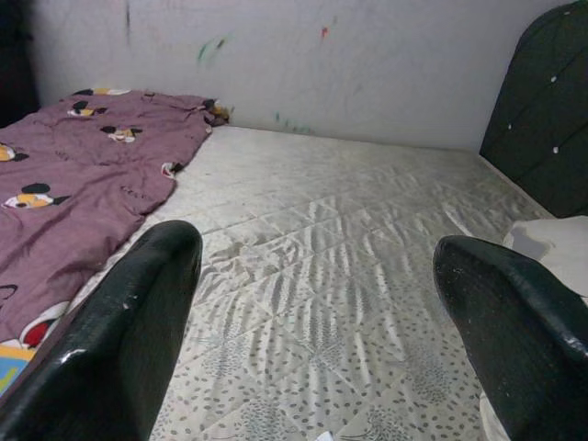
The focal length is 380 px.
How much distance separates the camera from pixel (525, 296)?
66 mm.
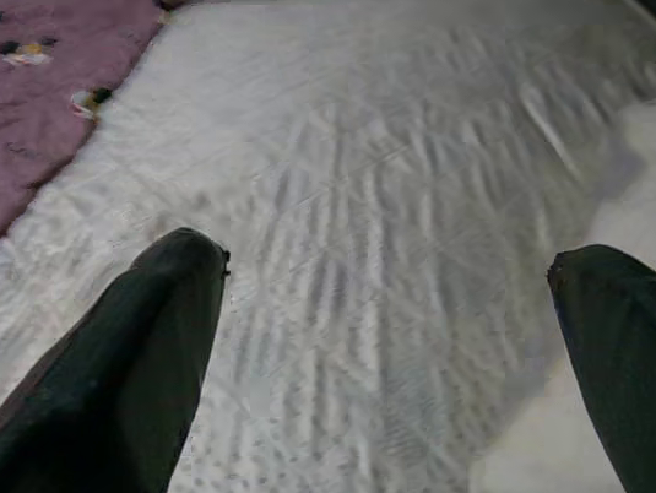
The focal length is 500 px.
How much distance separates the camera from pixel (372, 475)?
420 mm.
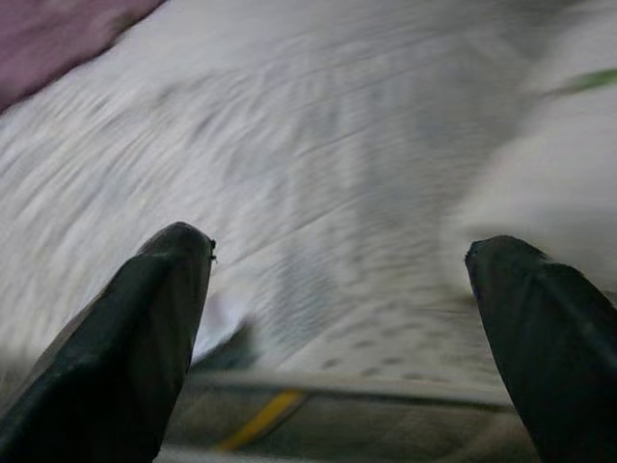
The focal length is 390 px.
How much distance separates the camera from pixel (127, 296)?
64 mm.
